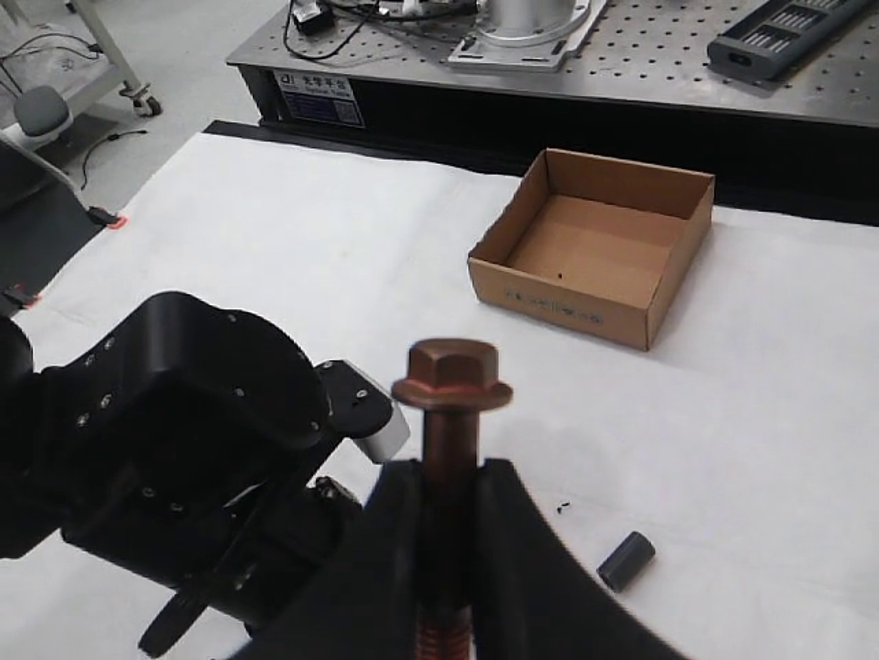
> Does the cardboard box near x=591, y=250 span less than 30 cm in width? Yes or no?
Yes
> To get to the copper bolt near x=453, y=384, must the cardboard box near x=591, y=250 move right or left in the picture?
Left
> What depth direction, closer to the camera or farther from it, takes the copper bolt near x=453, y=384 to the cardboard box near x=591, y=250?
Farther
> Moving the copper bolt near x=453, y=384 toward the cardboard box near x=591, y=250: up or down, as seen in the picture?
Up
